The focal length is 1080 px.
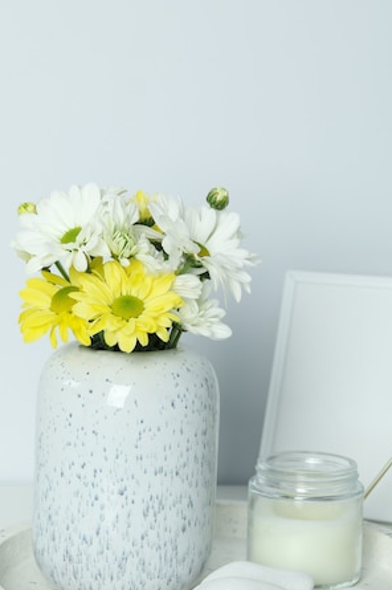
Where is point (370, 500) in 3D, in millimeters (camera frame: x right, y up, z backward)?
(179, -211, -1099)

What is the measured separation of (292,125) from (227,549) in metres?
0.48

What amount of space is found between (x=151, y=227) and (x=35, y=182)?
1.20ft

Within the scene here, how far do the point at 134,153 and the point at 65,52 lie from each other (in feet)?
0.43

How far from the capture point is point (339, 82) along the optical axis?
121 centimetres

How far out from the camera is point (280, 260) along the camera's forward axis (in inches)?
48.4

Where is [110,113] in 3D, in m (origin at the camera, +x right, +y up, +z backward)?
(-0.09, 0.20, -1.19)

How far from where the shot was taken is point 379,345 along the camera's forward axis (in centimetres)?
115

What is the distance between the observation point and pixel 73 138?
47.0 inches

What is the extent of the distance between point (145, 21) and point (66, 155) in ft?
0.55

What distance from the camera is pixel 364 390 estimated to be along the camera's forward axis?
1.14m

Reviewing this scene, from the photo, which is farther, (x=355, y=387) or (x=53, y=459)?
(x=355, y=387)

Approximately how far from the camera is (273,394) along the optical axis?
3.82ft

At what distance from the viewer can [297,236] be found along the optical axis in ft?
4.03

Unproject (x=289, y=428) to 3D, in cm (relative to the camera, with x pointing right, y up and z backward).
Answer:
(10, -14, -115)

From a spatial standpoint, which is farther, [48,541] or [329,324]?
[329,324]

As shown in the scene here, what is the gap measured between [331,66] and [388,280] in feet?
0.81

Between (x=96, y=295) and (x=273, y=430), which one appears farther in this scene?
(x=273, y=430)

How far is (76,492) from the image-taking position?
0.82 m

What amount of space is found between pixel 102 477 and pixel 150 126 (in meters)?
0.50

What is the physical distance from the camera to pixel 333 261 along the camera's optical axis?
123 centimetres
